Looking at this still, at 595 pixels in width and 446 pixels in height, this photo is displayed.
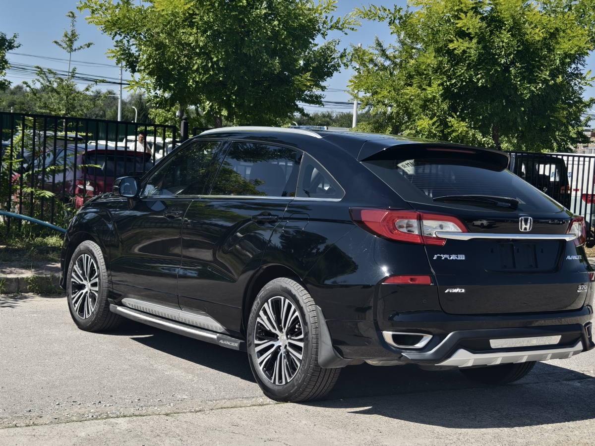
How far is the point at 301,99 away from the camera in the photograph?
1549 centimetres

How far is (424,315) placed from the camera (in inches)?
164

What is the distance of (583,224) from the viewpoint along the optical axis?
4934 millimetres

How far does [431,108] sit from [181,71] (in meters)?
4.90

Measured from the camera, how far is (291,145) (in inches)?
201

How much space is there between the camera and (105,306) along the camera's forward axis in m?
6.41

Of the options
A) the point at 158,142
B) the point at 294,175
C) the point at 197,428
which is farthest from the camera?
the point at 158,142

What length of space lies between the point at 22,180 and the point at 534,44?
830 cm

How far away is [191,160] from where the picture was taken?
5996mm

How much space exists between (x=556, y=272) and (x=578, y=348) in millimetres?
524

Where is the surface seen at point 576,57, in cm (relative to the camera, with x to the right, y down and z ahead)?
(482, -287, 1291)

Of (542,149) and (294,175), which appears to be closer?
(294,175)

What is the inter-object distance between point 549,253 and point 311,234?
4.79ft

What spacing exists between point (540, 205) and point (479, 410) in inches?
54.4

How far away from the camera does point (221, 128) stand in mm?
5855

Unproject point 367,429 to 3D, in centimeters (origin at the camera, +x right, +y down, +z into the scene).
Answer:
(40, 119, 432)

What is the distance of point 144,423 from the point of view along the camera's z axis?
13.8ft

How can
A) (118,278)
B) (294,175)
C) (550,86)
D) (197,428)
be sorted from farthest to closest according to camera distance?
(550,86), (118,278), (294,175), (197,428)

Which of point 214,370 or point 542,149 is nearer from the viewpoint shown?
point 214,370

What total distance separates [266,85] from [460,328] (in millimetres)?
11064

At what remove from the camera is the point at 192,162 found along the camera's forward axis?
5.98 m

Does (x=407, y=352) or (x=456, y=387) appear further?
(x=456, y=387)

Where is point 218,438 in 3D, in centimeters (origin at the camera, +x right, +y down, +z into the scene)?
(-42, 116, 403)
